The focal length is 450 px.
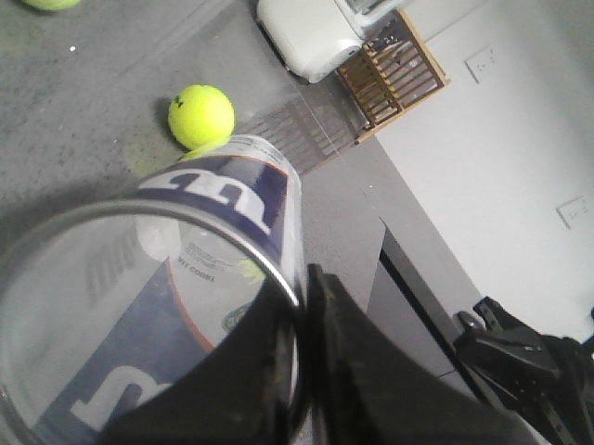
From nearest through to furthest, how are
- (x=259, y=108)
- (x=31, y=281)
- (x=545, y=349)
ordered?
(x=31, y=281)
(x=545, y=349)
(x=259, y=108)

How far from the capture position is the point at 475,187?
1.486 metres

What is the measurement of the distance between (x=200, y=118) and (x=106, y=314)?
0.323m

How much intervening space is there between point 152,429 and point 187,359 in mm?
94

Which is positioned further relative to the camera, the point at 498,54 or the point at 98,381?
the point at 498,54

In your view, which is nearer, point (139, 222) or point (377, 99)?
point (139, 222)

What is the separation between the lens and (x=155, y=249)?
0.160 m

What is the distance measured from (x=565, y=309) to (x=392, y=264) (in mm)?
897

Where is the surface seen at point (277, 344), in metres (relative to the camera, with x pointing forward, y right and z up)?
(0.082, -0.004, -0.026)

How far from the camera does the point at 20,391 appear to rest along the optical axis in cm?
11.9

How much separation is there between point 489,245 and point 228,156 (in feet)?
5.036

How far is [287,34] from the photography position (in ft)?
3.074

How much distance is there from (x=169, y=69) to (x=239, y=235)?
18.42 inches

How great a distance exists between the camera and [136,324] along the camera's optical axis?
0.481 ft

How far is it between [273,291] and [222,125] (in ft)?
1.196

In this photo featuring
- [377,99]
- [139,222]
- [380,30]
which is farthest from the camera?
[377,99]

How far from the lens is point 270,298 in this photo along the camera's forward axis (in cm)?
10.1

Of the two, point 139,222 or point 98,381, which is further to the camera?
point 139,222

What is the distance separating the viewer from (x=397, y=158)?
1.516m

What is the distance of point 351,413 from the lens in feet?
0.222

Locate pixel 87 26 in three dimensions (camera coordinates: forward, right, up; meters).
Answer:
(0.428, -0.196, 0.164)

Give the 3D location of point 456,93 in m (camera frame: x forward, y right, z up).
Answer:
(1.406, 0.486, 0.334)

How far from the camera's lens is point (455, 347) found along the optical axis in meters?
0.346
